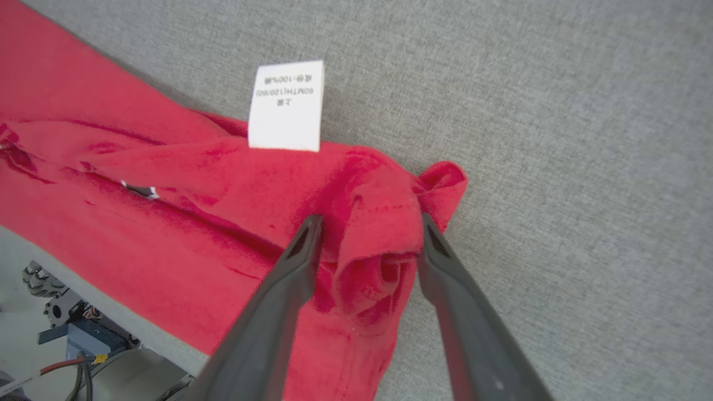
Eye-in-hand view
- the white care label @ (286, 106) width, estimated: 3 centimetres.
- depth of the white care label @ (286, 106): 10 centimetres.
